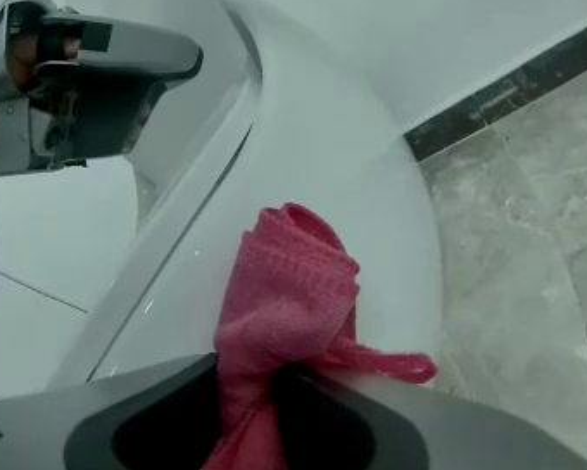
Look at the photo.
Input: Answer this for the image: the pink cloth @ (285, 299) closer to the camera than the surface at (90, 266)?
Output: yep
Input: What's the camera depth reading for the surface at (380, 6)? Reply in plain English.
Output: The surface at (380, 6) sits about 43.2 centimetres away.
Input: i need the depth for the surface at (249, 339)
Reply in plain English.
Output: It's roughly 9.4 centimetres from the lens.
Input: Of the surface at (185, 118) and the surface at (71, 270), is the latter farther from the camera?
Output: yep
